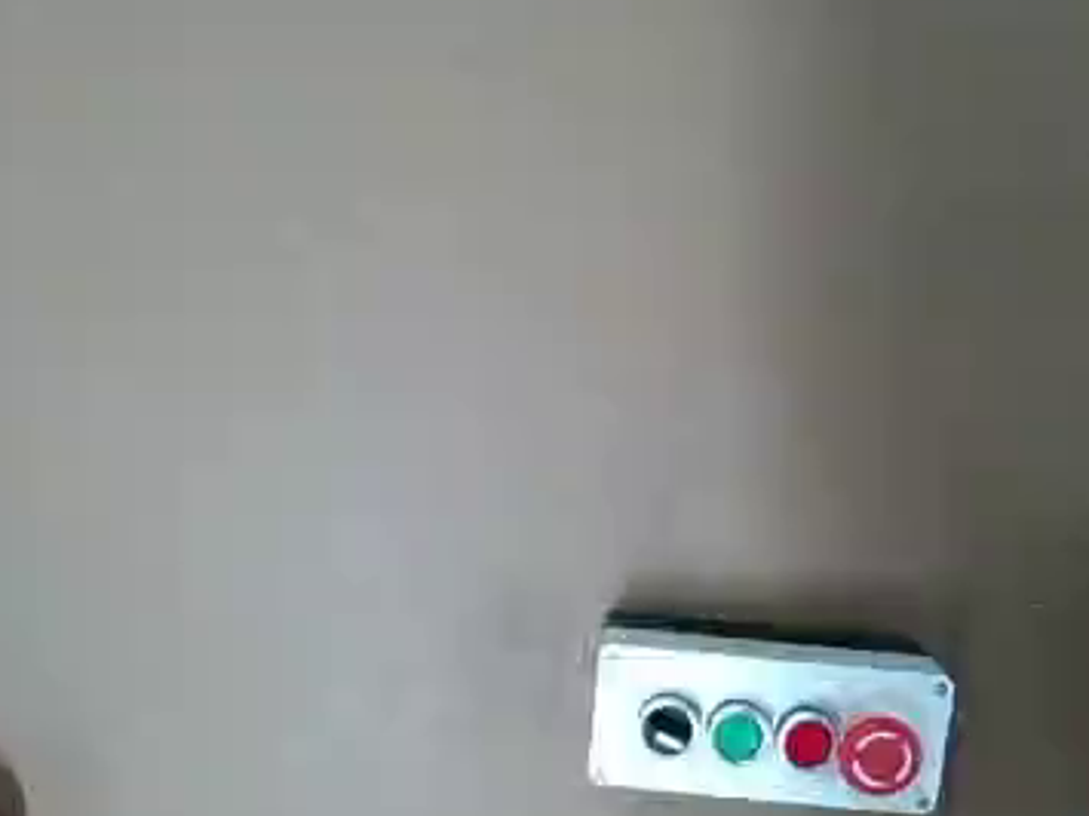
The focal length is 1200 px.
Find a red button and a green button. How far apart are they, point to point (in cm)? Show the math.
Red button: at (881, 746), depth: about 55.2 cm
Green button: at (737, 731), depth: about 56.0 cm
Offset across the image: about 6.6 cm
Depth offset = 56.0 - 55.2 = 0.8 cm
Total distance = sqrt(offset across the image^2 + depth offset^2) = sqrt(6.6^2 + 0.8^2) = 6.6 cm
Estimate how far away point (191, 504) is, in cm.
61.9
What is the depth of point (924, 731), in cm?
56.8
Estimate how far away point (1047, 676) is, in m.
0.634
